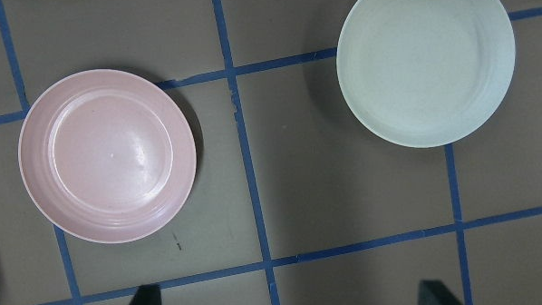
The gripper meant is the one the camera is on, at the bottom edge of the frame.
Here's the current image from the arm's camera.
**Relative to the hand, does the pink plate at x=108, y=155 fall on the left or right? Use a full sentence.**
From the hand's current position, the pink plate at x=108, y=155 is to the left.

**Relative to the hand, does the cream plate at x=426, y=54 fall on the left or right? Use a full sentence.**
From the hand's current position, the cream plate at x=426, y=54 is to the right.

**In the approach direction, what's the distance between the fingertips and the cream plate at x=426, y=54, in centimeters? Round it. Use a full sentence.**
The fingertips would come level with the cream plate at x=426, y=54 after a forward move of 35 centimeters.

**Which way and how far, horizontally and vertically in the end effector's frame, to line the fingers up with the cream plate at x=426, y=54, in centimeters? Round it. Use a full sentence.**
To line the gripper up with the cream plate at x=426, y=54 in its own frame, it should move 19 centimeters right and 12 centimeters up.

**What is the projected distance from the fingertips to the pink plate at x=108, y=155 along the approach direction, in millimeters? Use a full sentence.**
The forward distance from the fingertips along the gripper's pointing direction to the pink plate at x=108, y=155 is 345 millimeters.

